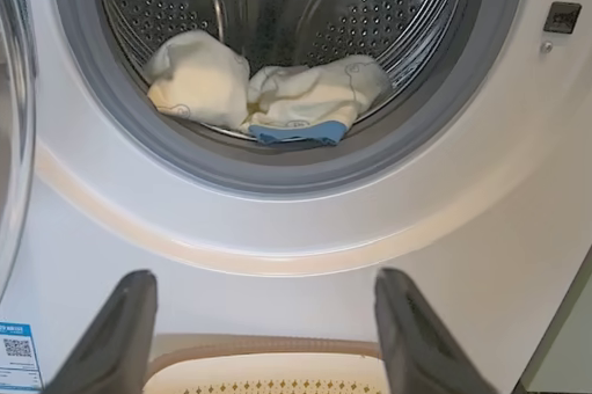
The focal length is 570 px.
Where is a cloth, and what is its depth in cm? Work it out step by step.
Location: (192, 71)
Edge pixels: (189, 118), (210, 35)
Size in the image = sqrt((210 - 189)**2 + (118 - 35)**2) = 86 px
True size ~ 7.8 cm
Distance = focal length * true size / size in the image = 570 * 7.8 / 86 = 51.7 cm
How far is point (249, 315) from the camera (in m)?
0.571
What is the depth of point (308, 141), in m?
0.545
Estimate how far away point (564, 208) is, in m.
0.489
